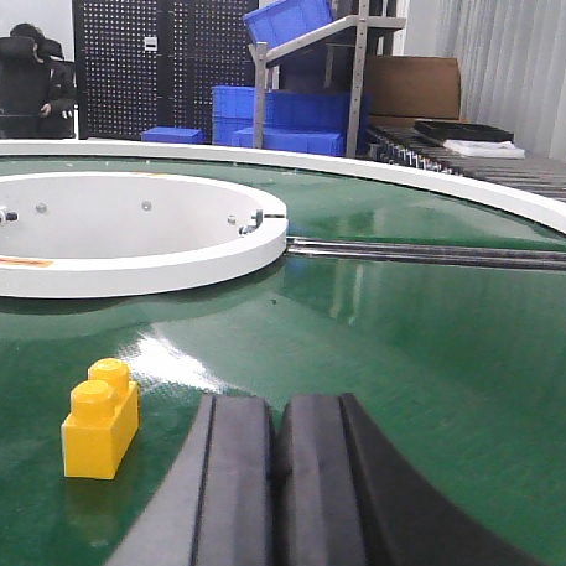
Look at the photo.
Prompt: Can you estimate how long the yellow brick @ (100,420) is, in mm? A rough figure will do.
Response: 79 mm

